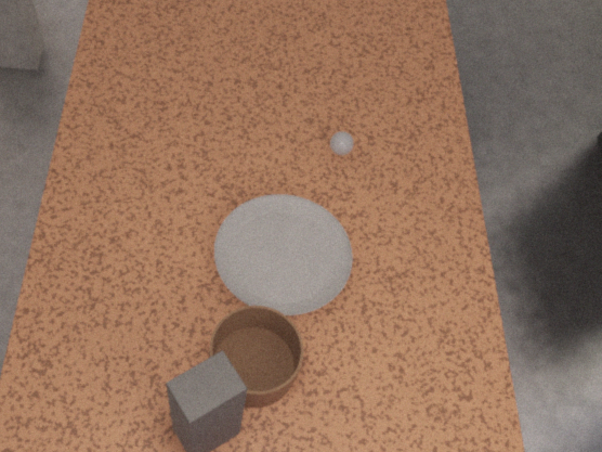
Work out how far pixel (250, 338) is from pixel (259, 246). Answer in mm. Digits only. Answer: 166
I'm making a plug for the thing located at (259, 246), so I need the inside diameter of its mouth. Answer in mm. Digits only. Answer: 224
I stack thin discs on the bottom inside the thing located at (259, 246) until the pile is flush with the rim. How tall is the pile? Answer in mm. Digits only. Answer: 15
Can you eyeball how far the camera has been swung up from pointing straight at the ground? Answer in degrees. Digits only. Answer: 33
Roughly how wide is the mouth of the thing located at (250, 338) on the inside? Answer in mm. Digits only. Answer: 125
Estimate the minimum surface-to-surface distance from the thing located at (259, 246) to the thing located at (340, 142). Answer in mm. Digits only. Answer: 120
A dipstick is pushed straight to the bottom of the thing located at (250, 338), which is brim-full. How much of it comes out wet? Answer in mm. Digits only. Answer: 66
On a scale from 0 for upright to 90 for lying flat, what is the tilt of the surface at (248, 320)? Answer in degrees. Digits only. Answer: 2
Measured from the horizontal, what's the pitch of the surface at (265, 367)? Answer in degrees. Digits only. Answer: 0
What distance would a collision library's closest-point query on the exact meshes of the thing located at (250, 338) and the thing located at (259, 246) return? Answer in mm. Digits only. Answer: 18
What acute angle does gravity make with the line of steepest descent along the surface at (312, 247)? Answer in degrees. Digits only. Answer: 90
